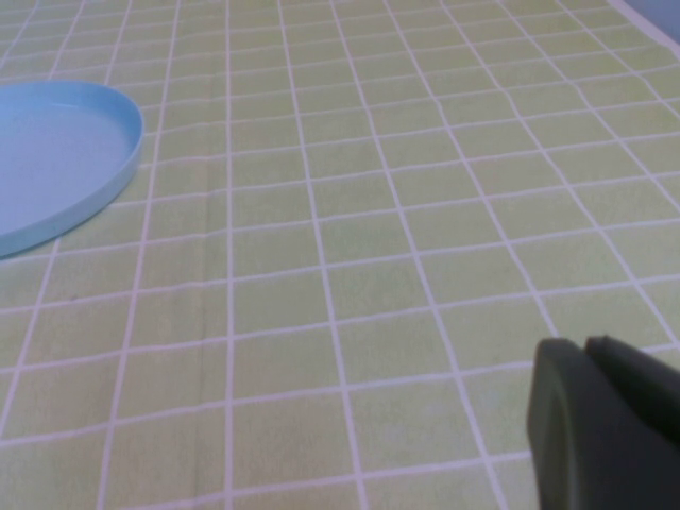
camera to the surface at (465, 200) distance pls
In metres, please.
0.374m.

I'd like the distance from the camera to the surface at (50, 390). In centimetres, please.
29.0cm.

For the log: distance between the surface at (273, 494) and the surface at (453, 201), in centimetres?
20.1cm.

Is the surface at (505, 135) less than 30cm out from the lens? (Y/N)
N.

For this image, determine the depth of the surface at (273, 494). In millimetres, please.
245mm.

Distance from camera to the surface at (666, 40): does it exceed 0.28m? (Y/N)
Y.

